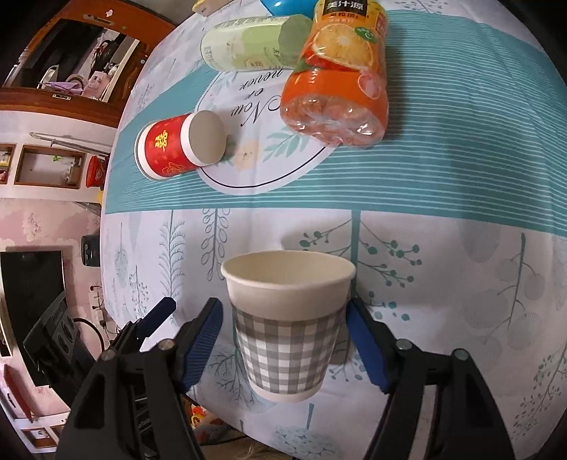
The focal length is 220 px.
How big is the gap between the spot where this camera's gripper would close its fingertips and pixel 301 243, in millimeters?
46

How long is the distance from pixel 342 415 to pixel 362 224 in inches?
6.18

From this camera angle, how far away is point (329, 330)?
99 millimetres

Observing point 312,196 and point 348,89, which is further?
point 312,196

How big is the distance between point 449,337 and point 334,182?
0.439 ft

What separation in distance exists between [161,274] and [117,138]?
1.522 ft

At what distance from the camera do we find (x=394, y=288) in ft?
0.405

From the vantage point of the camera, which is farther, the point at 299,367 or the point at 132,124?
the point at 132,124

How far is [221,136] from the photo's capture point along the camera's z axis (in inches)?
7.15

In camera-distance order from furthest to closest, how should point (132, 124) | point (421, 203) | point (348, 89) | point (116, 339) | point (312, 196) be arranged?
point (132, 124), point (116, 339), point (312, 196), point (421, 203), point (348, 89)

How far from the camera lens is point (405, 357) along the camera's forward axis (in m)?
0.065

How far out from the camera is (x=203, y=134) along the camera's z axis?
0.526 feet

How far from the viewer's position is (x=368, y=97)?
3.21 inches

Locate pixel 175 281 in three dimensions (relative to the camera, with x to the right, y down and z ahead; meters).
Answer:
(-0.130, 0.045, 0.233)

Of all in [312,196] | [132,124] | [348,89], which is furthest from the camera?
[132,124]

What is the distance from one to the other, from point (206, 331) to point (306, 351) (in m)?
0.049

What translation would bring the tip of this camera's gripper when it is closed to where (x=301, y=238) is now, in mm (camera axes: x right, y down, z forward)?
(11, -40, 26)

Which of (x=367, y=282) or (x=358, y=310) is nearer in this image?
(x=358, y=310)

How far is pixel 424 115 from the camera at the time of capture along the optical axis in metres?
0.108

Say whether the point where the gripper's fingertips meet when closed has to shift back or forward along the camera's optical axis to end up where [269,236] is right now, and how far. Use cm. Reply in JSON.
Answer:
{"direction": "forward", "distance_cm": 3.9}

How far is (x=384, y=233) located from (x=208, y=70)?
0.303 meters

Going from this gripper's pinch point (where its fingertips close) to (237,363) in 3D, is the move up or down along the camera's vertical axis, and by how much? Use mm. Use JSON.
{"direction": "down", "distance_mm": 81}

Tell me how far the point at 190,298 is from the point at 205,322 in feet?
0.472

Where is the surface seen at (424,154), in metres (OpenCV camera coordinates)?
(0.092, -0.058, 0.111)

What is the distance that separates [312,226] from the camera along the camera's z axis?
0.151 metres

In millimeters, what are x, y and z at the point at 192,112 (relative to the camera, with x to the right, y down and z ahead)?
(-119, -171, 225)

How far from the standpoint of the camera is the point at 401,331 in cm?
12.0
